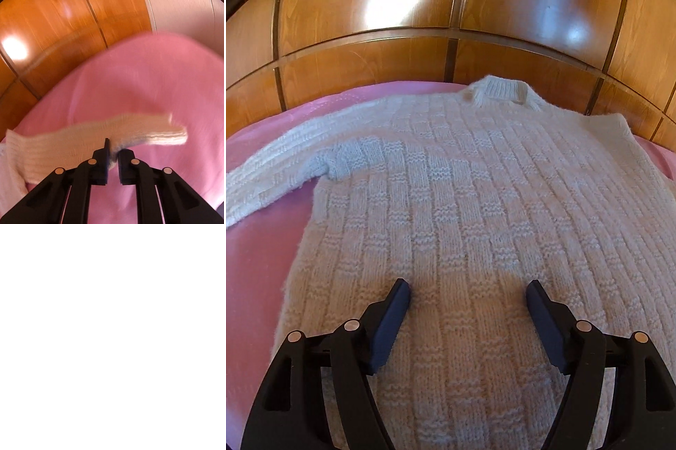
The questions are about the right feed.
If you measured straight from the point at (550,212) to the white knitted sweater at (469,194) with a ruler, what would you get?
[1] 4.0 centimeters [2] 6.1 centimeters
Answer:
2
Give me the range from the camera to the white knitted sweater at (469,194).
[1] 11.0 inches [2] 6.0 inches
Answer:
2
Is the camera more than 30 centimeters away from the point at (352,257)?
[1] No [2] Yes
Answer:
1
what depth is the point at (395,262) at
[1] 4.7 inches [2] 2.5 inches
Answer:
1
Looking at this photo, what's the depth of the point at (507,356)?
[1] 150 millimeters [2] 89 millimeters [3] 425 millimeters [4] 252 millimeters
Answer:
2
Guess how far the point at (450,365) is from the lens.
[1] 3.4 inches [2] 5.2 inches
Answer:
1
